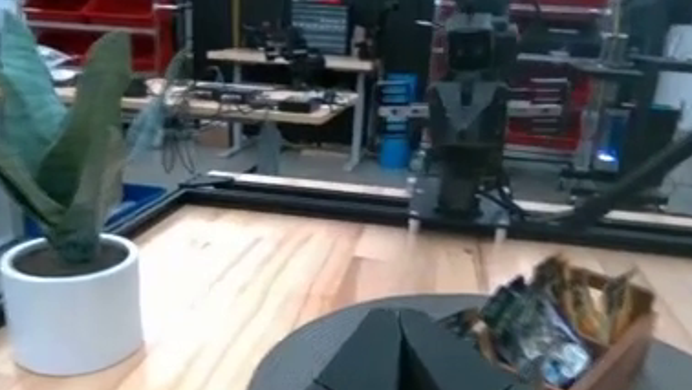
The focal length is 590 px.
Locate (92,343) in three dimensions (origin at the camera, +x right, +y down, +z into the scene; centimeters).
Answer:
(-17.9, 10.5, 40.9)

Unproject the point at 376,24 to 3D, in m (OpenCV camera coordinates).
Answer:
(0.239, -1.340, 4.794)

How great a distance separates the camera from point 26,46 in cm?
44.5

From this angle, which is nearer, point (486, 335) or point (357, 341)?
point (357, 341)

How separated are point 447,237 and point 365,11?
14.230ft

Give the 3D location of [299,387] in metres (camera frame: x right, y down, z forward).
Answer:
(-0.033, 0.136, 0.410)

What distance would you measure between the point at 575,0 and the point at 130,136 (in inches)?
179.78

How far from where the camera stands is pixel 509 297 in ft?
1.305

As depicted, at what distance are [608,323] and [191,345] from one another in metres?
0.316

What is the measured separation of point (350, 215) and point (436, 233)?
0.115m

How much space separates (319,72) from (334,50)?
495 mm

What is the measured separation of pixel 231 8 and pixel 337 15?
85.5 centimetres

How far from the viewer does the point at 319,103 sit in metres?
2.278

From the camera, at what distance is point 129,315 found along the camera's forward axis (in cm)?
43.2

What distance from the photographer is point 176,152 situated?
3500 millimetres

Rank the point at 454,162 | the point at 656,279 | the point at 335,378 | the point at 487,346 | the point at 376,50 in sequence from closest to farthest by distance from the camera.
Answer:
the point at 335,378 → the point at 487,346 → the point at 656,279 → the point at 454,162 → the point at 376,50

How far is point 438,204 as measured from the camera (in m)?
0.766

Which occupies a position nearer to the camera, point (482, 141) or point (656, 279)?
point (482, 141)

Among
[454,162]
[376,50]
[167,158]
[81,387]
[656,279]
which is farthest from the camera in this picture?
[376,50]

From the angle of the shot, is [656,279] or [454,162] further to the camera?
[454,162]

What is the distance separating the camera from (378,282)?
597 millimetres

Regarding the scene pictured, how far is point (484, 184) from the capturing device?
76.5 cm

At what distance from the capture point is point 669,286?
0.631 m
